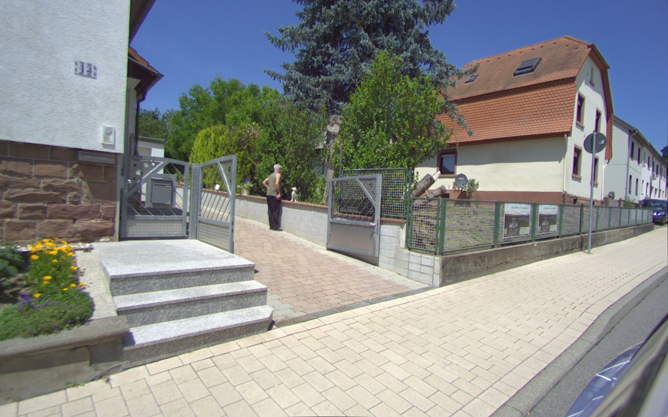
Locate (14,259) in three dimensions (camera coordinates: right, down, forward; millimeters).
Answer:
(-2820, 471, 3091)

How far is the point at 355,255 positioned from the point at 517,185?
52.4 ft

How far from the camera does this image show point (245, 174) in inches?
430

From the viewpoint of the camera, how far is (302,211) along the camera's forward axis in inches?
321

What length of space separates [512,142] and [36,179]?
2080 cm

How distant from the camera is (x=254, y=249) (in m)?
6.48

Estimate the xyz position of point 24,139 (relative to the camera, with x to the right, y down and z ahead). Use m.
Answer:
(-3.51, -0.71, 3.97)

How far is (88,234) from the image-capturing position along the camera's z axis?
4443 mm

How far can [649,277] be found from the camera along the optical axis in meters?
6.89

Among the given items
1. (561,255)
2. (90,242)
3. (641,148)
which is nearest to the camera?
(90,242)

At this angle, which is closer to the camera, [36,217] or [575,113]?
[36,217]

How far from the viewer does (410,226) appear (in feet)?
19.6

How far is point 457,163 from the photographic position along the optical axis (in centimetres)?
2181

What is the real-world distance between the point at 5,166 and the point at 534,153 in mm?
20823

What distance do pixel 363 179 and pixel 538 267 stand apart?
421cm

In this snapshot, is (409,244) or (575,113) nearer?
(409,244)

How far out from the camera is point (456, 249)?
5818 millimetres

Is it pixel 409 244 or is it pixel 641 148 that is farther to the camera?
pixel 641 148

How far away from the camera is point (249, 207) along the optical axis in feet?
33.1

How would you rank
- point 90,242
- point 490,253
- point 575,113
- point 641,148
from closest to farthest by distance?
point 90,242, point 490,253, point 575,113, point 641,148

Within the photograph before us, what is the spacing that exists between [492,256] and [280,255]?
3.95 meters

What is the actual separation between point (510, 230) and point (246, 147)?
8.63 m

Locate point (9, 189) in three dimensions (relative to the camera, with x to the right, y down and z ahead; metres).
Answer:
(-3.67, -0.17, 3.95)
